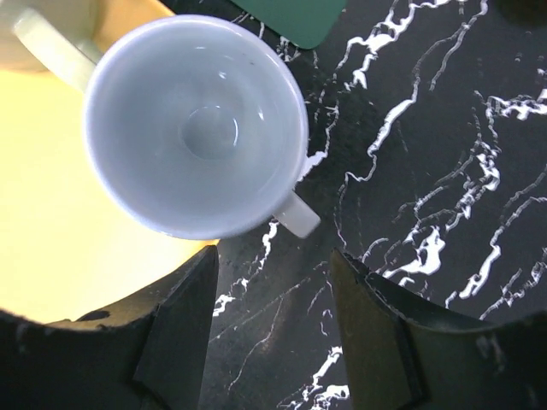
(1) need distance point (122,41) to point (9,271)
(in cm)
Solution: 19.3 cm
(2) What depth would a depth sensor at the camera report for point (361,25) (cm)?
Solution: 22.2 cm
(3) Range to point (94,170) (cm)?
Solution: 13.1 cm
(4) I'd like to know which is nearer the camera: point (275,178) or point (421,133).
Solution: point (275,178)
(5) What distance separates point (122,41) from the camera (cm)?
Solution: 11.8 cm
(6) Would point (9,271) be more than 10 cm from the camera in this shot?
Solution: yes
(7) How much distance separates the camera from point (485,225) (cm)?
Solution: 26.9 cm
